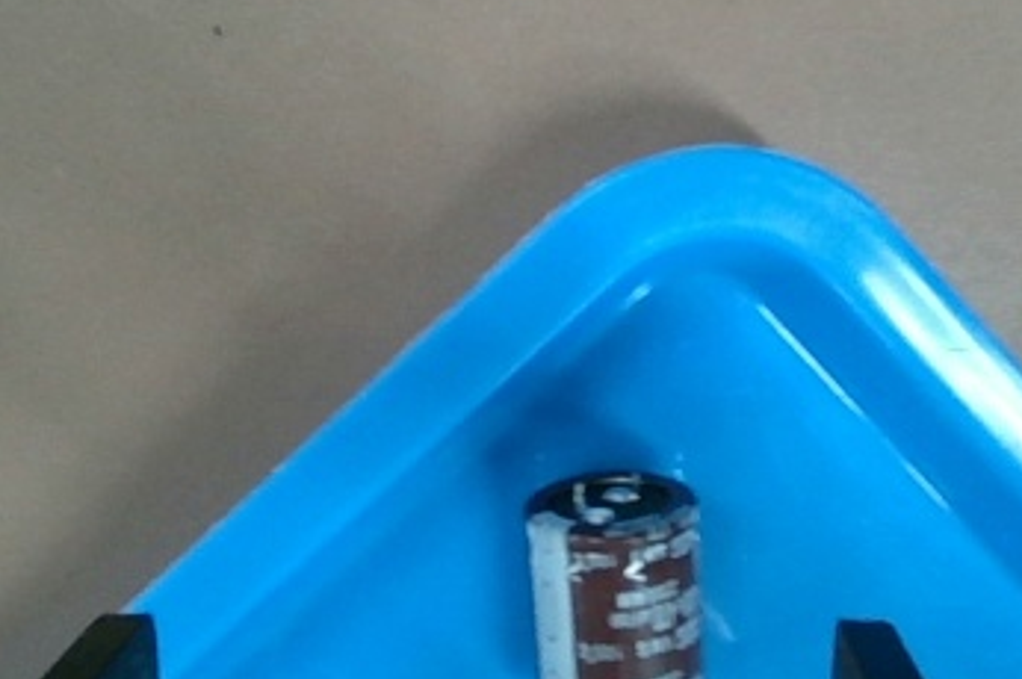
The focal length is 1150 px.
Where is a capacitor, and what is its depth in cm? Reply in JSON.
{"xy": [627, 627], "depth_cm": 18.7}
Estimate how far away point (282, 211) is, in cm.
20.8
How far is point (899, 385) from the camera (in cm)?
19.0
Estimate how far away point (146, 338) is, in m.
0.21
